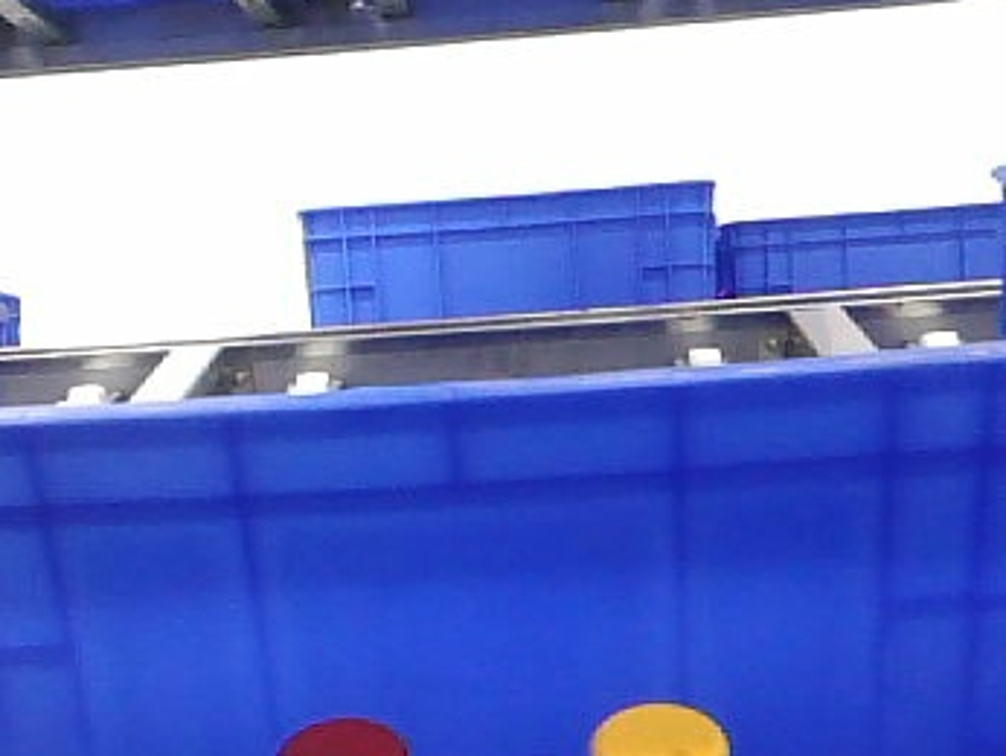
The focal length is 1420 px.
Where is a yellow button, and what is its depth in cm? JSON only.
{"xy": [652, 748], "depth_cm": 38.9}
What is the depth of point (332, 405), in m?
0.43
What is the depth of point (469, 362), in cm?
105.2
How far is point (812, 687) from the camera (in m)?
0.46
